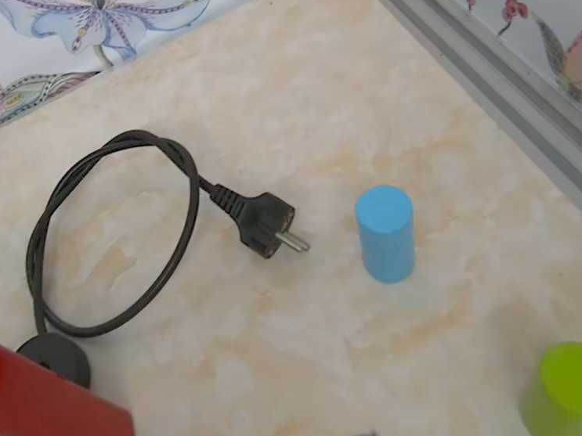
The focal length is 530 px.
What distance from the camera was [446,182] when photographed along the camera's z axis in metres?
0.375

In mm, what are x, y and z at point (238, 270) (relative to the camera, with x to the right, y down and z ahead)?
(-39, 32, 366)

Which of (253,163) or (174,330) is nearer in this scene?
(174,330)

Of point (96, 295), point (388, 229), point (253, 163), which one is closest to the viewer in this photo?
point (388, 229)

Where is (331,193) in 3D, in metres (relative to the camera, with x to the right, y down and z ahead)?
(0.025, -0.018, 0.386)

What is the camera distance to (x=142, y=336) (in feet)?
1.156

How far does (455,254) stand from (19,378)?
0.843 feet

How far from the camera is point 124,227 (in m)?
0.402

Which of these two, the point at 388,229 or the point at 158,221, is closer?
the point at 388,229

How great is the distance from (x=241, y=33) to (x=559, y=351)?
360 millimetres

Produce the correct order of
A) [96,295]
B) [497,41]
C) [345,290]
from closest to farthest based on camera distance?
[345,290], [96,295], [497,41]

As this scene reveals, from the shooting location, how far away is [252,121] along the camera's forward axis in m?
0.434

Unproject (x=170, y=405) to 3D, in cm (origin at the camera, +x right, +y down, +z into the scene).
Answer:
(-7.7, 10.8, 32.6)

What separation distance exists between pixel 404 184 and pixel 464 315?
0.091 metres

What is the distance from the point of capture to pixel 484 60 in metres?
0.471

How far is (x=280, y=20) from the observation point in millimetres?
493

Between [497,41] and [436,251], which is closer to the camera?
[436,251]

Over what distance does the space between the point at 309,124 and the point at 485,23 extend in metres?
0.195

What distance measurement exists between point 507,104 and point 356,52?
119 millimetres

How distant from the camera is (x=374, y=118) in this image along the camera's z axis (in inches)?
16.26

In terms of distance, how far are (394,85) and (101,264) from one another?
261 millimetres

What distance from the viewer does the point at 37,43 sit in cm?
48.1

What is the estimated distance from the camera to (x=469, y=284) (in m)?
0.338
